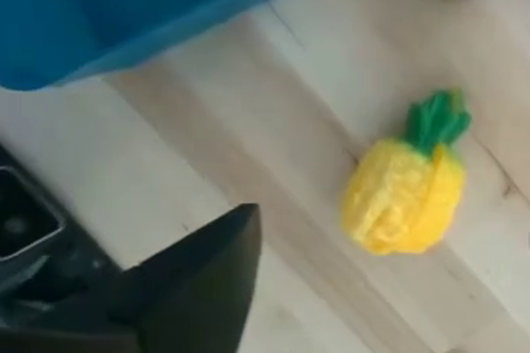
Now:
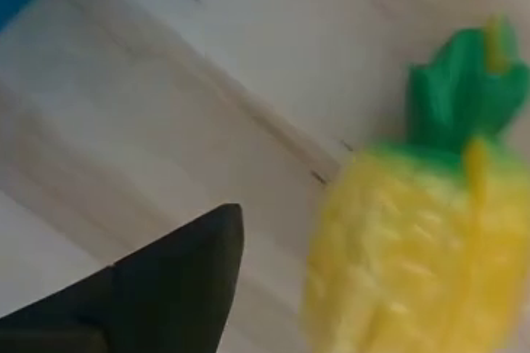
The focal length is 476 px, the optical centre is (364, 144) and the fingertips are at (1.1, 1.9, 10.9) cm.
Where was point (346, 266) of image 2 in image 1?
[374, 188]
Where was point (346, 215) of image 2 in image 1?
[376, 166]
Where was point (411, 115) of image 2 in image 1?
[409, 126]
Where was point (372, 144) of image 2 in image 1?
[388, 136]
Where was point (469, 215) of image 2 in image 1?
[431, 175]
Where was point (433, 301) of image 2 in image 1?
[411, 209]
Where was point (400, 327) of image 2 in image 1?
[393, 219]
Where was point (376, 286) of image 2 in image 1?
[388, 198]
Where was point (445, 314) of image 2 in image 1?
[413, 217]
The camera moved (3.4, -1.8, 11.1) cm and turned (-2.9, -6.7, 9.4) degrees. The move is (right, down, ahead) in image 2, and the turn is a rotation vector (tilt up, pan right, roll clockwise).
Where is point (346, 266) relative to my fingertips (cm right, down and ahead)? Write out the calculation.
Match in image 1: (374, 188)
Lens distortion: small
With the camera's turn undone = (374, 188) rotated by (2.9, 6.7, -9.4) degrees = (435, 157)
Disparity in y = 157 - 266 = -109 px
Pixels from centre = 157 - 144 = 13 px
Depth = (focal length * move down - pixels from centre * move ahead) / disparity = (476 * (-1.8) - 13 * 11.1) / (-109) = (-856.8 - 144.3) / (-109) = -1001.1 / (-109) = 9.2 cm
Right of the camera = (x - centre x) * depth / focal length = (346 - 364) * 9.2 / 476 = -0.3 cm
Down from the camera = (y - centre y) * depth / focal length = (266 - 144) * 9.2 / 476 = 2.4 cm
From the fingertips = (right, down, depth) - fingertips = (-0.3, 2.4, 9.2) - (1.1, 1.9, 10.9) = (-1.4, 0.5, -1.7) cm
Between the fingers? yes
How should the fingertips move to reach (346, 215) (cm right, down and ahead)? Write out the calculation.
Match in image 1: (376, 166)
Lens distortion: small
With the camera's turn undone = (376, 166) rotated by (2.9, 6.7, -9.4) degrees = (433, 135)
Disparity in x = 433 - 346 = 87 px
Pixels from centre = 433 - 364 = 69 px
Depth = (focal length * move right - pixels from centre * move ahead) / disparity = (476 * 3.4 - 69 * 11.1) / 87 = (1618.4 - 765.9) / 87 = 852.5 / 87 = 9.8 cm
Right of the camera = (x - centre x) * depth / focal length = (346 - 364) * 9.8 / 476 = -0.4 cm
Down from the camera = (y - centre y) * depth / focal length = (215 - 144) * 9.8 / 476 = 1.5 cm
From the fingertips = (right, down, depth) - fingertips = (-0.4, 1.5, 9.8) - (1.1, 1.9, 10.9) = (-1.5, -0.4, -1.1) cm
Between the fingers? yes
